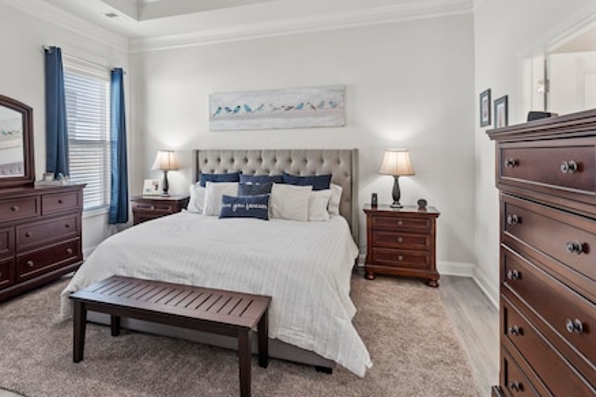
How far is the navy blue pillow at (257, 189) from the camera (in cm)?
403.9
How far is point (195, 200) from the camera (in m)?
4.348
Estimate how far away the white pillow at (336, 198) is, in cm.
406.2
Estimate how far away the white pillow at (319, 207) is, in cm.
379.0
